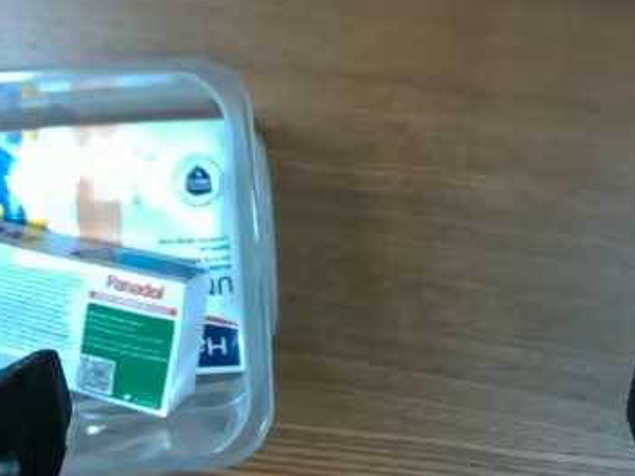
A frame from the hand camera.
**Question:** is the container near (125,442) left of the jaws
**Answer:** Yes.

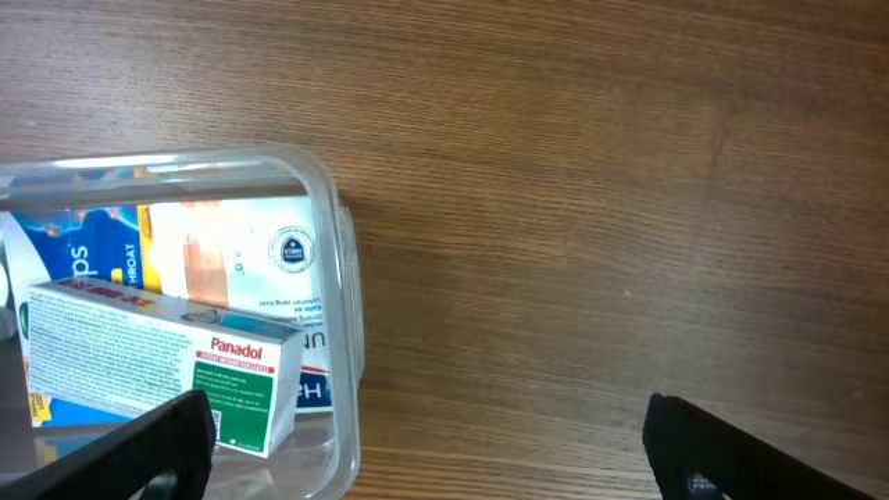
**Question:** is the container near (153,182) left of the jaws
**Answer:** Yes.

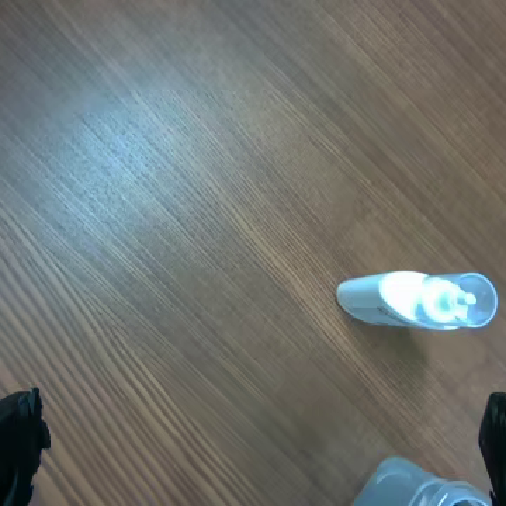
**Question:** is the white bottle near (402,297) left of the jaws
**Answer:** No.

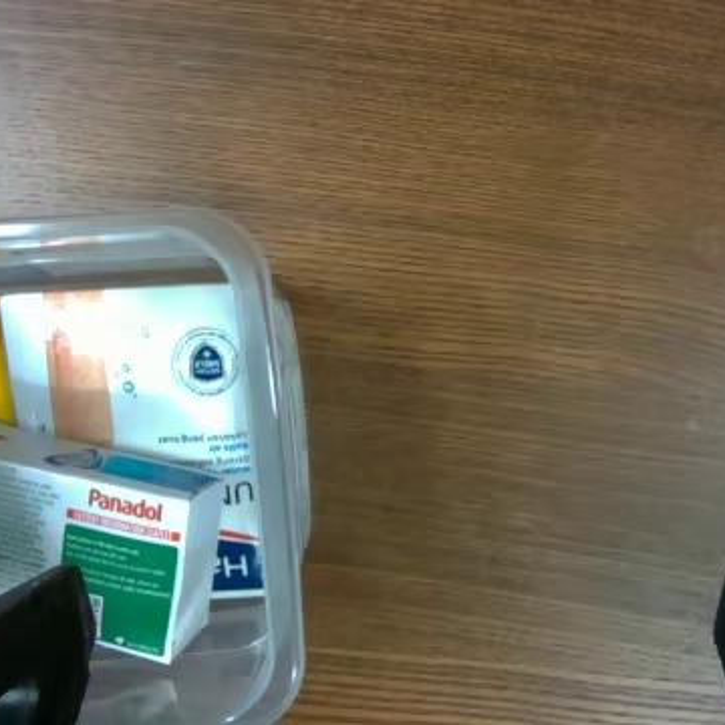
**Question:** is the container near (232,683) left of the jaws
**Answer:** Yes.

